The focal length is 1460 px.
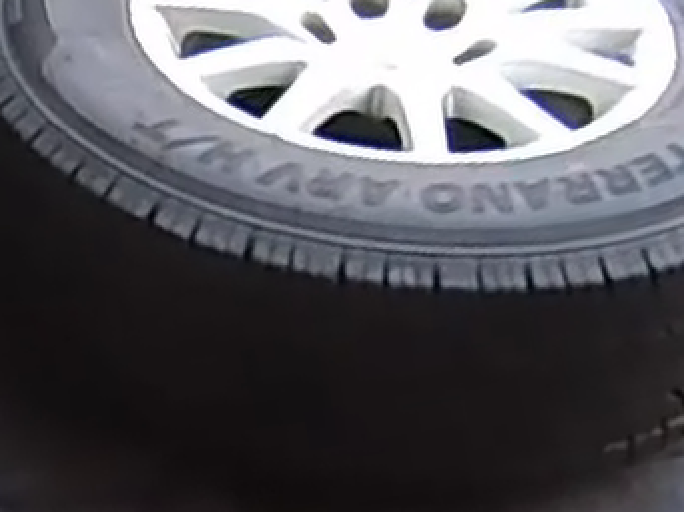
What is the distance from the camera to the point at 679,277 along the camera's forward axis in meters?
1.048

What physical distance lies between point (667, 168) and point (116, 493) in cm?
47.5

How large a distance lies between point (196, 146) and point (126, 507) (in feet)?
0.948

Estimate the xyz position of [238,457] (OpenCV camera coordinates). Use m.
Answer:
(-0.080, 0.154, 1.126)

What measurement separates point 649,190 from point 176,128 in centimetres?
33.6

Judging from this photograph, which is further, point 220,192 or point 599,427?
point 599,427

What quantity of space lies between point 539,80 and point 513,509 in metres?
0.350

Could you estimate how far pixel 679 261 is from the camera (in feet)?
3.420

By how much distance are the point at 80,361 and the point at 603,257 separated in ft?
1.357

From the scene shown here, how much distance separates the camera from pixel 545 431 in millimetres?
1134

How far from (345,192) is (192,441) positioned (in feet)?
0.809

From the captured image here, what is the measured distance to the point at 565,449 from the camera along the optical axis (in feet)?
3.727

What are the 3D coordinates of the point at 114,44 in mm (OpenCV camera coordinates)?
(-182, -170, 1156)

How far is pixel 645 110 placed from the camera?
1.164m

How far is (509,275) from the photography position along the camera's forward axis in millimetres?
1009

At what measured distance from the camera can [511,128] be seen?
1163 millimetres

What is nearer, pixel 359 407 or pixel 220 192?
pixel 220 192

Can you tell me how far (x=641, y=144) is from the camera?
1.103 meters

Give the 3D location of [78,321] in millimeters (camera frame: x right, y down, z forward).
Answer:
(-210, 53, 1154)

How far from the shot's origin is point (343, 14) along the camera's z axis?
1.327m
